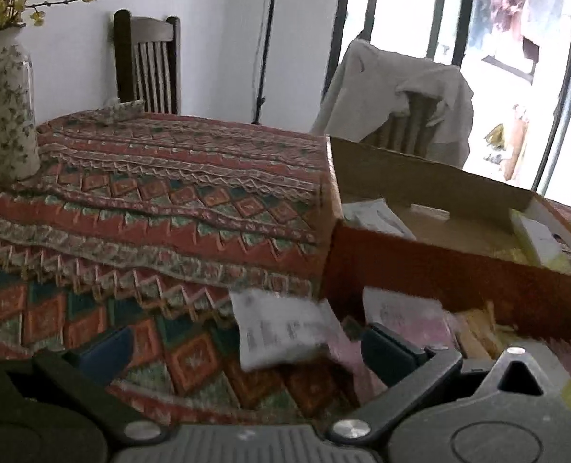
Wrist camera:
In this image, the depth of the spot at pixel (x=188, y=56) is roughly 127.9 centimeters.
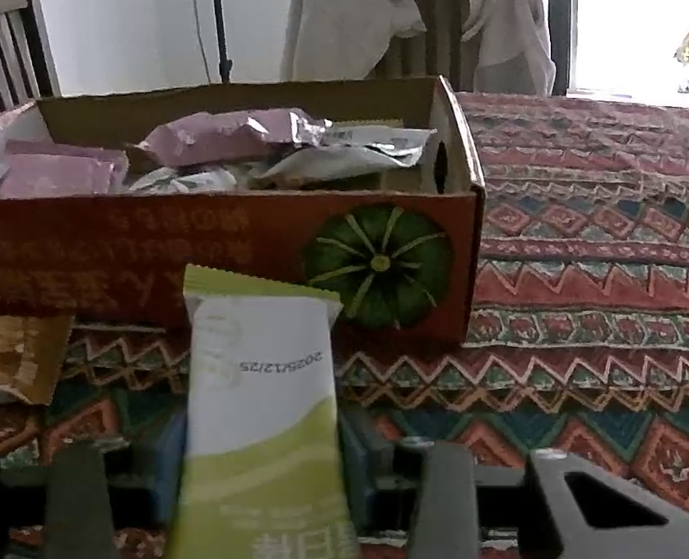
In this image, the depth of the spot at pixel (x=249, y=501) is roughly 11.4 centimeters.
